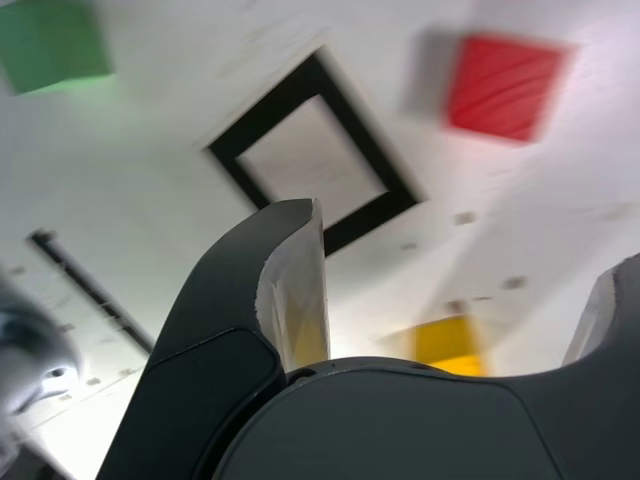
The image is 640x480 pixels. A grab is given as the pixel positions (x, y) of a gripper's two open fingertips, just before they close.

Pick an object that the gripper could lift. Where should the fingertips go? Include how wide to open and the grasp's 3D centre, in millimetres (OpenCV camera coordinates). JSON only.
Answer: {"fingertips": [[424, 72], [556, 97]], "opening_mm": 64, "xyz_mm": [84, -76, 189]}

